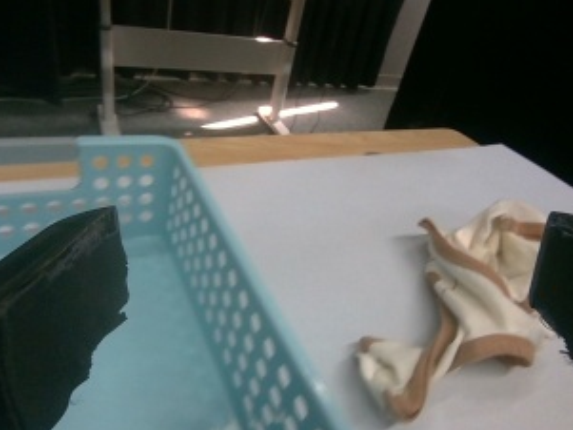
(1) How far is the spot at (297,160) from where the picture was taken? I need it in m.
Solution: The spot at (297,160) sits about 0.484 meters away.
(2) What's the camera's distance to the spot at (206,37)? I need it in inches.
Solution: Estimated at 65.8 inches.
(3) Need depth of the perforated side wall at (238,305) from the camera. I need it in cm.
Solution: Roughly 21.6 centimeters from the viewpoint.
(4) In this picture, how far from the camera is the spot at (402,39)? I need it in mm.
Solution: Looks like 2728 millimeters.
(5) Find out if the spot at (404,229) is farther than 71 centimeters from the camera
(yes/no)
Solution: no
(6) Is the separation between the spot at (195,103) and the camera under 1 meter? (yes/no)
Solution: no
